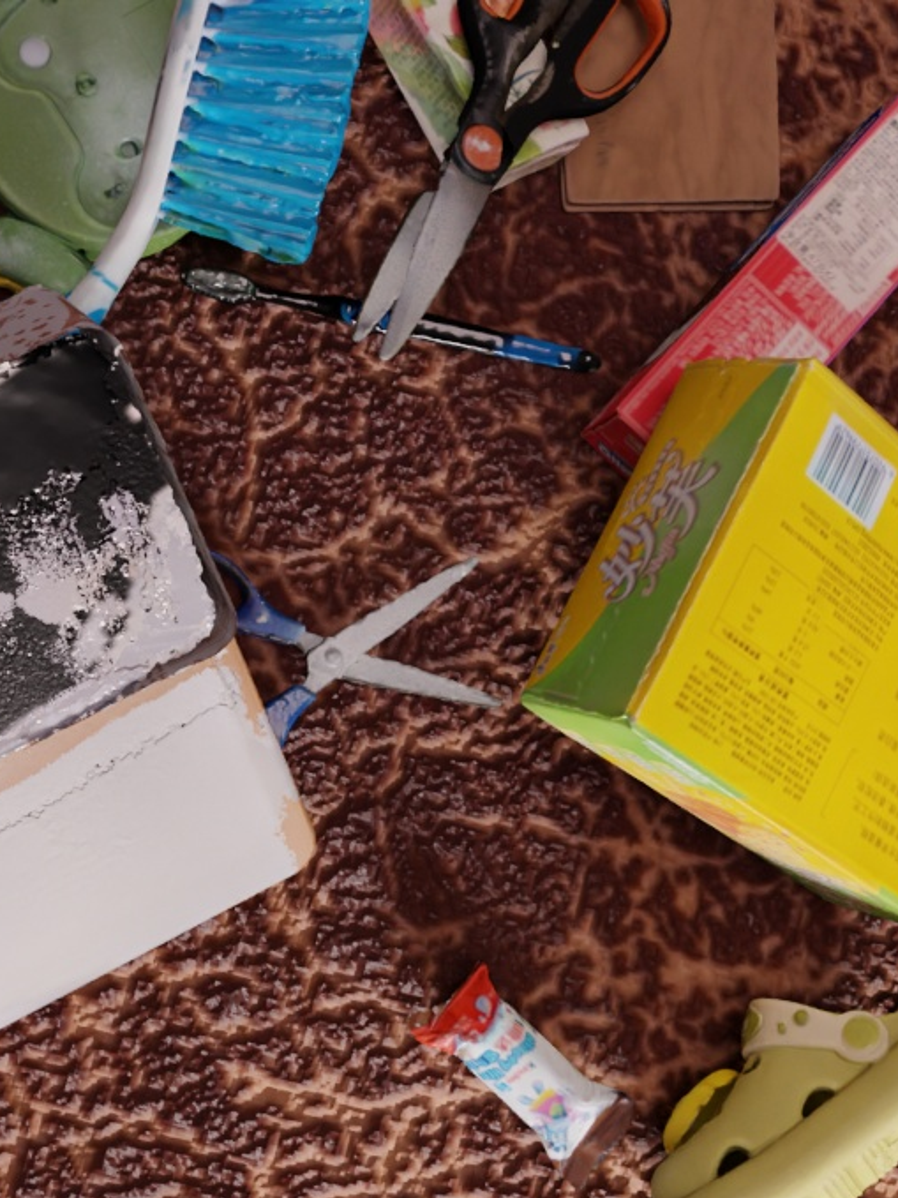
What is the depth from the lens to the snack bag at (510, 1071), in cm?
68.1
